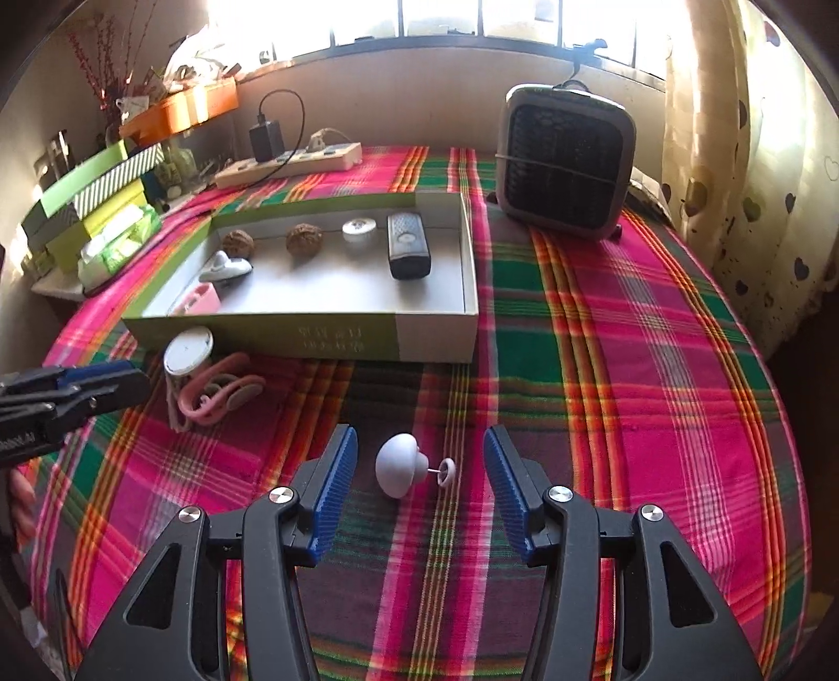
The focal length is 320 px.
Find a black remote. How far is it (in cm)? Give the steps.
Position in the image: (409, 256)
Edges: (388, 248), (426, 243)
Size in pixels = sqrt((426 - 388)**2 + (248 - 243)**2) = 38 px
Actual size ~ 2.5 cm
Depth = focal length * actual size / size in pixels = 320 * 2.5 / 38 = 21.1 cm
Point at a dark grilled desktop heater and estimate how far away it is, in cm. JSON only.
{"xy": [566, 145], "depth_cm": 19.5}
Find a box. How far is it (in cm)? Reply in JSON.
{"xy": [289, 320], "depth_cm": 14.9}
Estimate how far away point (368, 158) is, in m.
0.436
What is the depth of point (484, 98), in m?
0.428
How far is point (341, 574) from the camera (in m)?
0.104
